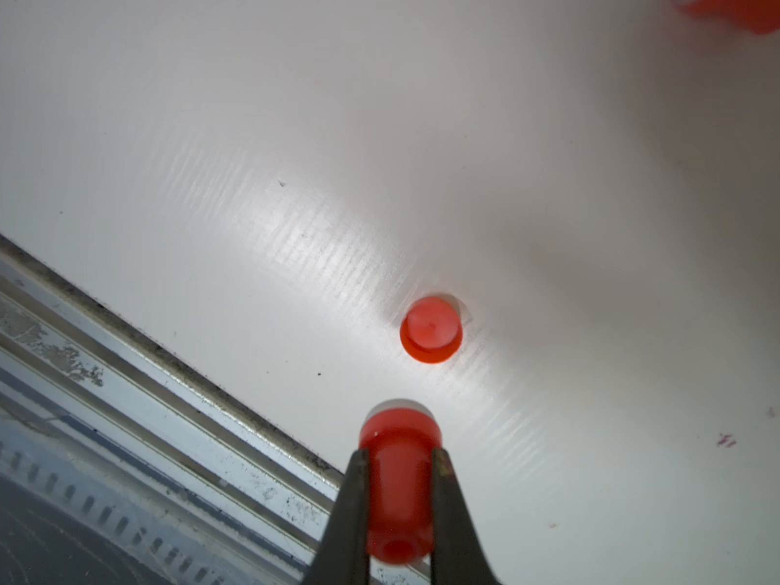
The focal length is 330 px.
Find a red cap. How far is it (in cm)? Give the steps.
Position in the image: (432, 332)
Edges: (416, 359), (448, 303)
Span in the image = sqrt((448 - 416)^2 + (359 - 303)^2) = 64 px
Physical span ≈ 2.7 cm
Depth = focal length * physical span / span in the image = 330 * 2.7 / 64 = 13.9 cm
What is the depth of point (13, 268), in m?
0.155
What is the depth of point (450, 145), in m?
0.125
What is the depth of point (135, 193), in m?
0.140
